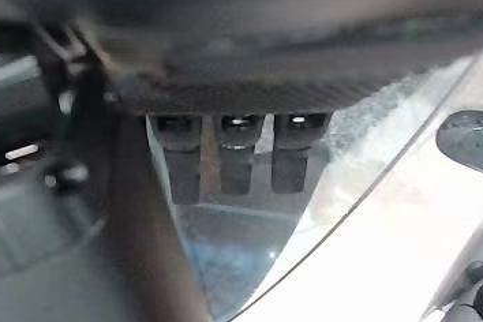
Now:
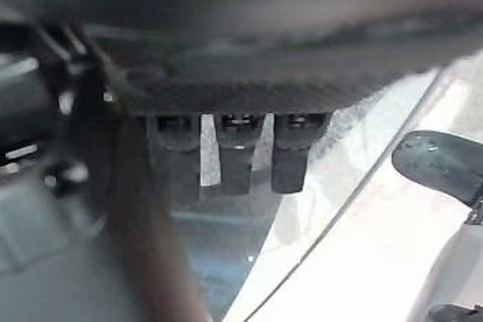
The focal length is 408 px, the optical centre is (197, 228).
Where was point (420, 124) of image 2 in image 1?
[466, 106]
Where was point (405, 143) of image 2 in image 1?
[451, 123]
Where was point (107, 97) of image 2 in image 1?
on the gripper
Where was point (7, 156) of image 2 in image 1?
on the gripper
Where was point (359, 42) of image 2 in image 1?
on the gripper
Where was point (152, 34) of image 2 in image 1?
on the gripper
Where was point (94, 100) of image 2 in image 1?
on the gripper
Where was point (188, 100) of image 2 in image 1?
on the gripper
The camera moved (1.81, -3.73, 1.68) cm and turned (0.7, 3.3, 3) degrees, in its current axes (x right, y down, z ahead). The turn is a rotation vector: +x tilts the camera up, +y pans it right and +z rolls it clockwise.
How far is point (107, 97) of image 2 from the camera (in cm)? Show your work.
Match in image 1: it moves with the camera, so can't triangulate
Depth: about 6.0 cm
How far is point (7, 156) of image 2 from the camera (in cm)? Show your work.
Match in image 1: it moves with the camera, so can't triangulate
Depth: about 5.5 cm
